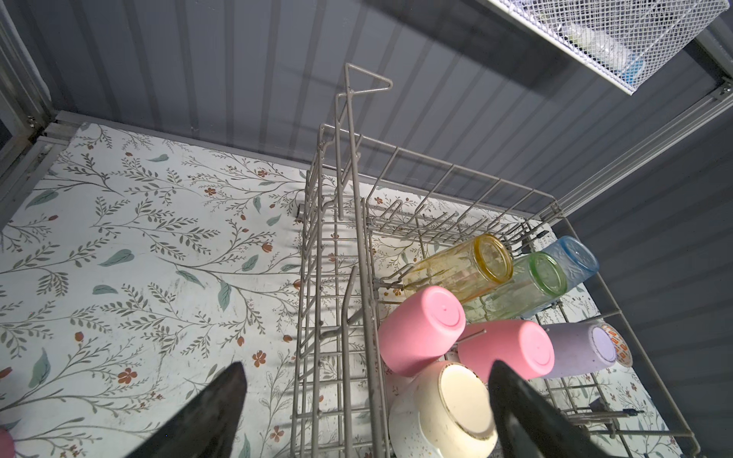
> How far apart are the pink cup at (421, 329) and the lilac tumbler at (584, 347) in real space, point to point?
[A] 3 centimetres [B] 13 centimetres [C] 27 centimetres [D] 6 centimetres
[C] 27 centimetres
> From end to end, how long is the pink cup at (421, 329)?
[A] 49 centimetres [B] 19 centimetres [C] 30 centimetres [D] 12 centimetres
[D] 12 centimetres
> Which sits closer to the camera, the cream mug or the pink cup at (421, 329), in this frame?
[A] the cream mug [B] the pink cup
[A] the cream mug
> Estimate the camera's range to the lilac tumbler at (584, 347).
[A] 62 centimetres [B] 107 centimetres [C] 184 centimetres [D] 36 centimetres
[D] 36 centimetres
